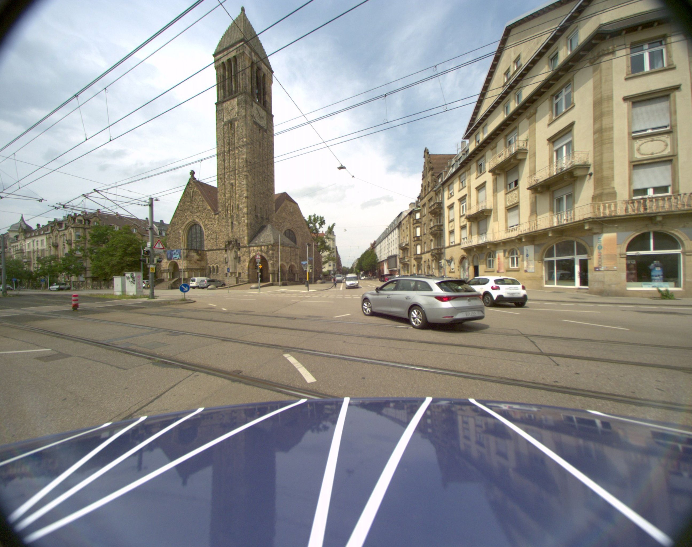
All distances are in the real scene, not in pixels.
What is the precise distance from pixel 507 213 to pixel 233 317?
2514 centimetres

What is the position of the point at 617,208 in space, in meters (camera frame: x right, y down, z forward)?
(15.70, -3.93, 14.14)

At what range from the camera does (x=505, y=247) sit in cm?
2347

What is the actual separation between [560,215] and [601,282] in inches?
189

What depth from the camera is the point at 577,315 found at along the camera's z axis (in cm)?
924

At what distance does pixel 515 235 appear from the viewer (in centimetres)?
2181

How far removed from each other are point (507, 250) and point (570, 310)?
46.0ft

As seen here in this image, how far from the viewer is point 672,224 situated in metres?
13.3

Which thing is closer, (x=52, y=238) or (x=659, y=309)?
(x=659, y=309)

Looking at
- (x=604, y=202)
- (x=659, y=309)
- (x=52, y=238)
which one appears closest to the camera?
(x=659, y=309)

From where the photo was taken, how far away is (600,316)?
9.10m

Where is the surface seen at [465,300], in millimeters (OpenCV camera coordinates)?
(2687, 540, 5533)

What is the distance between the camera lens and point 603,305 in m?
12.5

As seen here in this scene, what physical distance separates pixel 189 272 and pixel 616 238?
5157 centimetres

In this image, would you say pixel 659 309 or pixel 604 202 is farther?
pixel 604 202

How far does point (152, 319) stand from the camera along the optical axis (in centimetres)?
989

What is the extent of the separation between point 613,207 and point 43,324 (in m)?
28.0

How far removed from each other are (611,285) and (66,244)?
108 meters

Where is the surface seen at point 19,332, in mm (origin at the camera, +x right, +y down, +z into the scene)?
(-10966, 1869, 8140)

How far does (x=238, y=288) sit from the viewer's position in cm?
3619

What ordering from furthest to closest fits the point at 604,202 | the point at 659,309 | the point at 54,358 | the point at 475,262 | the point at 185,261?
the point at 185,261 > the point at 475,262 > the point at 604,202 > the point at 659,309 > the point at 54,358

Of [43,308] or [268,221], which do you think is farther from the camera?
[268,221]

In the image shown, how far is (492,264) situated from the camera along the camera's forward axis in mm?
25885
